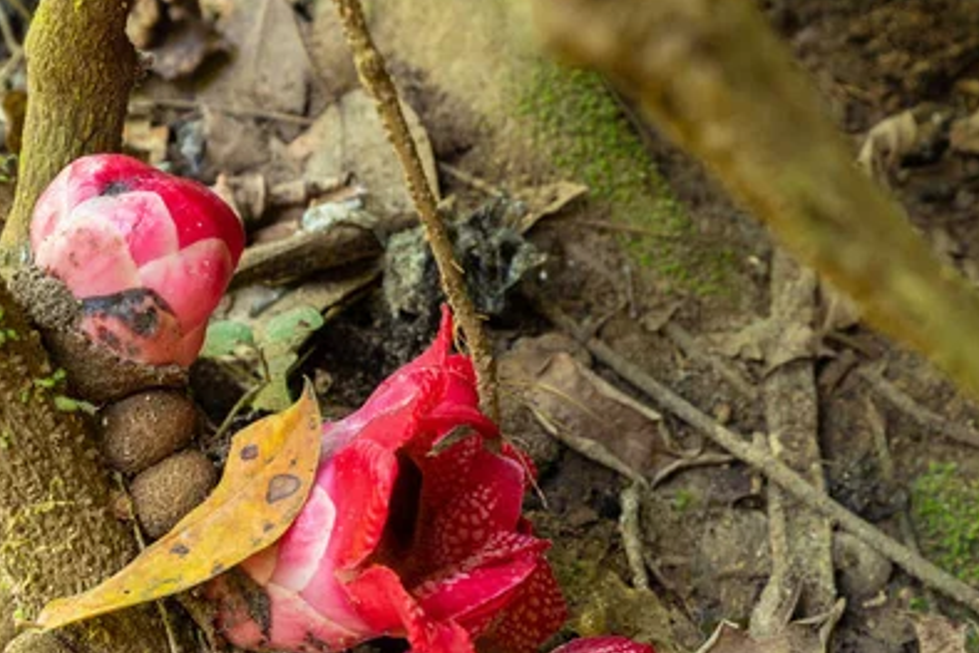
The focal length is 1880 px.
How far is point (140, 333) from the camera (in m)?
0.531
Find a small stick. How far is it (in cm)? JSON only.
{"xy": [791, 480], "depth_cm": 65.2}
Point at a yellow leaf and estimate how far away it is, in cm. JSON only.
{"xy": [217, 520], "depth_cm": 52.5}
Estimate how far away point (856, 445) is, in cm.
67.7
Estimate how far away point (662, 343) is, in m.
0.697
